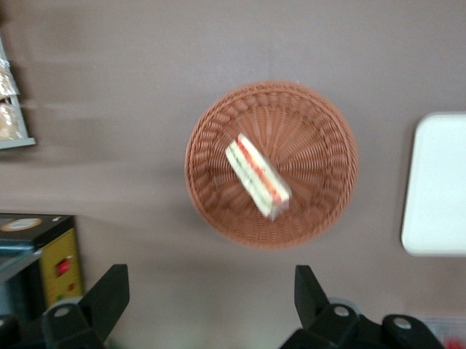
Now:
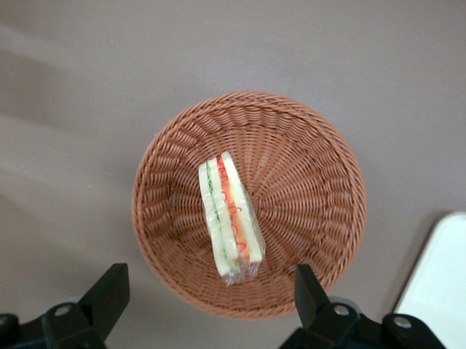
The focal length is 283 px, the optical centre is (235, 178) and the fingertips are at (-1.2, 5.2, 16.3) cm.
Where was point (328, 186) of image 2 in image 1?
[322, 132]
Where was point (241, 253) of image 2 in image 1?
[274, 197]
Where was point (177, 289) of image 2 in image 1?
[240, 240]
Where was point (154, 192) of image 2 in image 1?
[200, 180]
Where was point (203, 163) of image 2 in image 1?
[227, 147]
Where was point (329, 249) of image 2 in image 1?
[338, 177]
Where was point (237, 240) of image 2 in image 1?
[269, 190]
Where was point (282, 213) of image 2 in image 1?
[296, 163]
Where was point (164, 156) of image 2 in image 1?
[198, 153]
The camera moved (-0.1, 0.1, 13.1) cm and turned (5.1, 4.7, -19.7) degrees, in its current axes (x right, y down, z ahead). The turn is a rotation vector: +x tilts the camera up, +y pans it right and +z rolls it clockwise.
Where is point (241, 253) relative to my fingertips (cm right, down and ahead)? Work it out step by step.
In image 1: (274, 197)
Lens distortion: small
Without the rotation = (274, 197) rotated by (-5.1, -4.7, 19.7) degrees = (238, 230)
Disparity in y = 230 - 253 = -23 px
Pixels from centre = 230 - 178 = 52 px
Depth = (focal length * move down - pixels from centre * move ahead) / disparity = (283 * 0.1 - 52 * 13.1) / (-23) = (28.3 - 681.2) / (-23) = -652.9 / (-23) = 28.4 cm
Right of the camera = (x - centre x) * depth / focal length = (241 - 235) * 28.4 / 283 = 0.6 cm
Down from the camera = (y - centre y) * depth / focal length = (253 - 178) * 28.4 / 283 = 7.5 cm
Offset = (right, down, depth) - fingertips = (0.6, 7.5, 28.4) - (-1.2, 5.2, 16.3) = (1.8, 2.3, 12.1) cm
Is that point where the fingertips would close? no
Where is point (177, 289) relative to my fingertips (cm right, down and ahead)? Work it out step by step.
In image 1: (240, 240)
Lens distortion: small
Without the rotation = (240, 240) rotated by (-5.1, -4.7, 19.7) degrees = (191, 261)
Disparity in y = 261 - 289 = -28 px
Pixels from centre = 261 - 178 = 83 px
Depth = (focal length * move down - pixels from centre * move ahead) / disparity = (283 * 0.1 - 83 * 13.1) / (-28) = (28.3 - 1087.3) / (-28) = -1059 / (-28) = 37.8 cm
Right of the camera = (x - centre x) * depth / focal length = (177 - 235) * 37.8 / 283 = -7.7 cm
Down from the camera = (y - centre y) * depth / focal length = (289 - 178) * 37.8 / 283 = 14.8 cm
Offset = (right, down, depth) - fingertips = (-7.7, 14.8, 37.8) - (-1.2, 5.2, 16.3) = (-6.5, 9.6, 21.5) cm
Is that point where the fingertips would close? no
